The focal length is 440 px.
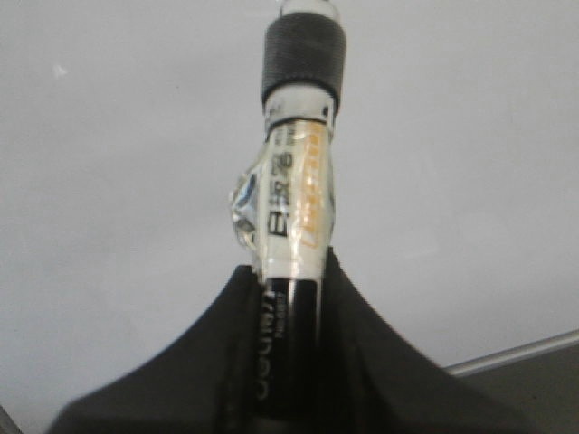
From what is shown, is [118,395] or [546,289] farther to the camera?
[546,289]

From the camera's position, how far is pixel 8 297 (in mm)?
389

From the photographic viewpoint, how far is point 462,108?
0.349m

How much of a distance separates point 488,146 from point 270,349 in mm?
315

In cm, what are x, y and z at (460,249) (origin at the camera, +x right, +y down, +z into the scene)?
(15.0, 4.6, 39.3)

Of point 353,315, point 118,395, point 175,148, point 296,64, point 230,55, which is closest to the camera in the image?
point 118,395

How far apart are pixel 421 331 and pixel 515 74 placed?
241 mm

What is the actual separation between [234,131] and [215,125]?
0.015 meters

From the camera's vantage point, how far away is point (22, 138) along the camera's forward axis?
342 millimetres

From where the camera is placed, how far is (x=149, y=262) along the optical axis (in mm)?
384

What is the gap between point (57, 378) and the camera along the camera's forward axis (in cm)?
42.2

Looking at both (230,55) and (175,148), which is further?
(175,148)

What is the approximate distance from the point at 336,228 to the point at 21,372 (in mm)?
324

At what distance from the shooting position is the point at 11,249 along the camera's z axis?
37.3 cm

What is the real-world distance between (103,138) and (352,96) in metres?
0.195

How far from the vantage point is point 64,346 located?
1.346 ft

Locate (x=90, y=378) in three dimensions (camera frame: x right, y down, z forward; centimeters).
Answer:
(-18.9, 17.2, 42.5)

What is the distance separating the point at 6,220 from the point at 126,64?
0.540ft

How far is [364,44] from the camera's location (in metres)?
0.329

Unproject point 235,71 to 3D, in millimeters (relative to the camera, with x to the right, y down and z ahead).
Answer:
(-40, -93, 330)

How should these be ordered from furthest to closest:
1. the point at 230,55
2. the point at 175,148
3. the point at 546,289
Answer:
the point at 546,289 > the point at 175,148 > the point at 230,55

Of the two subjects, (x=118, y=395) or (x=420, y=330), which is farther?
(x=420, y=330)

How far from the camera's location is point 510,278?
0.407 metres
